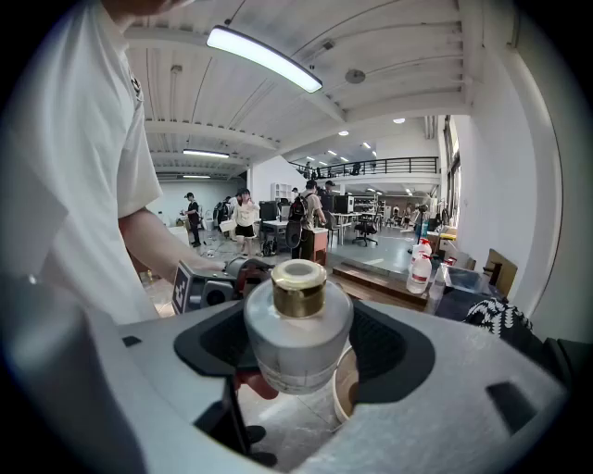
Q1. If I drew a straight line from the surface at (396, 269) to the surface at (347, 213), how long would it be in feet? Round it. Reply in plain English.
A1. The vector from the surface at (396, 269) to the surface at (347, 213) has a length of 6ft.

Q2. Which is closest to the camera between the surface at (220, 198) and the surface at (268, 143)? Reply in plain English.
A2. When the surface at (220, 198) and the surface at (268, 143) are compared by distance to the camera, the closer is the surface at (268, 143).

Q3. At what distance from the camera does the surface at (176, 173) appear in feet? Round it. Reply in plain English.
A3. The distance from the camera to the surface at (176, 173) comes out to 14ft.

Q4. In this picture, how far from the camera is the surface at (396, 269) in feet? Round it. Reply in plain English.
A4. Looking through the camera, the surface at (396, 269) is about 7ft away.

Q5. The surface at (347, 213) closer than the surface at (170, 217)? Reply YES or NO.
A5. YES

Q6. How far away from the viewer does the surface at (349, 214) sit in feet? Round it. Reply in plain English.
A6. The surface at (349, 214) is at a depth of 12ft.

